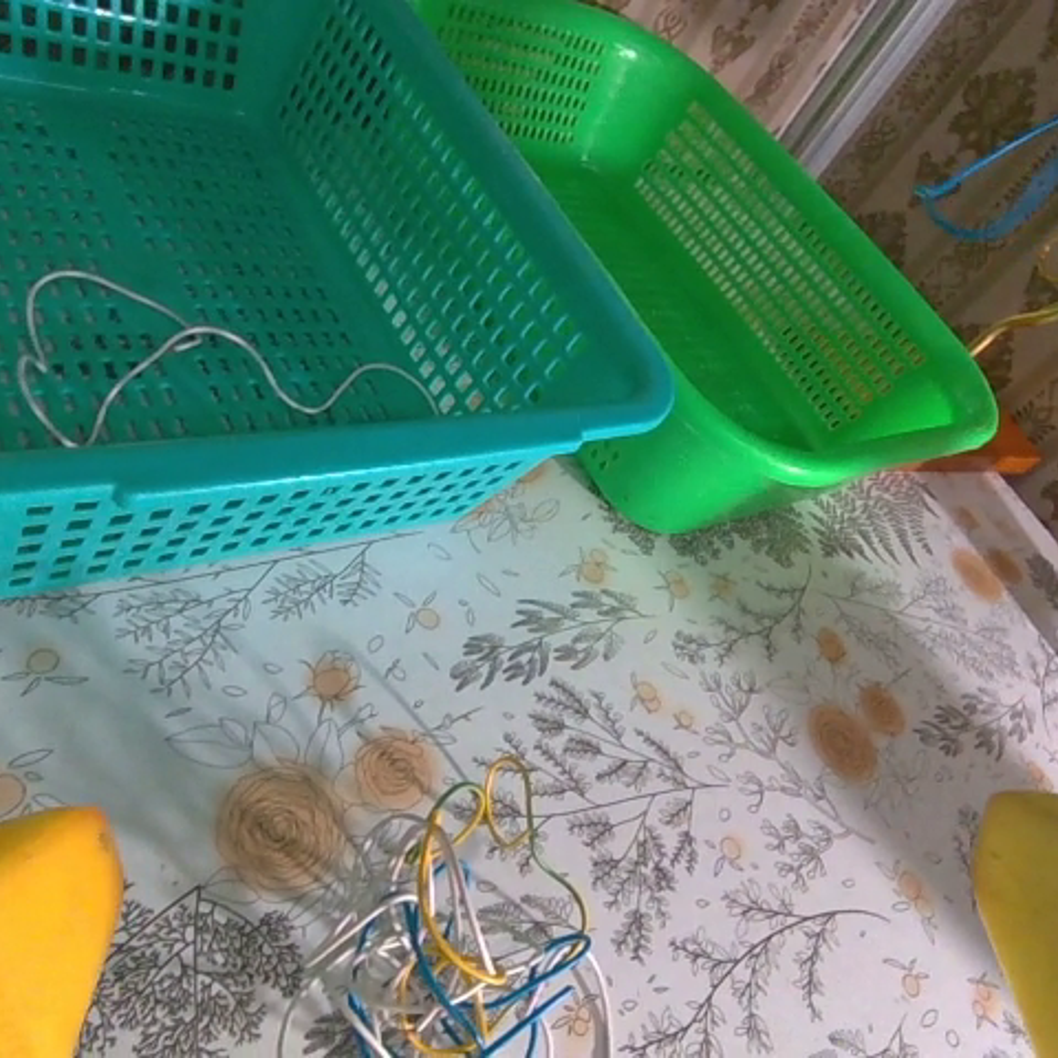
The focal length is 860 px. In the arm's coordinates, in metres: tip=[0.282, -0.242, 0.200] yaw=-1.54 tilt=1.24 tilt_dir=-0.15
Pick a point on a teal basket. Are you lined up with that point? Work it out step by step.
Teal basket: at (322, 474)
Spot straight below the gripper: below the image
Offset right in the image ~ -0.023 m
Offset up in the image ~ 0.119 m
Image right, in the arm's axes = (cos(yaw), sin(yaw)) = (cos(-1.54), sin(-1.54)) = (0.031, -1.000)
Image up, in the arm's axes = (-sin(yaw), cos(yaw)) = (1.000, 0.031)
Move = offset right * image right + offset up * image up = -0.023 * (0.031, -1.000) + 0.119 * (1.000, 0.031) = (0.118, 0.027) m
New position = tip + move = (0.282, -0.242) + (0.118, 0.027) = (0.400, -0.215) m
Distance to move = sqrt(0.118**2 + 0.027**2) = 0.121 m
Lined up (within 0.02 m)? 0.121 >= 0.02, so no
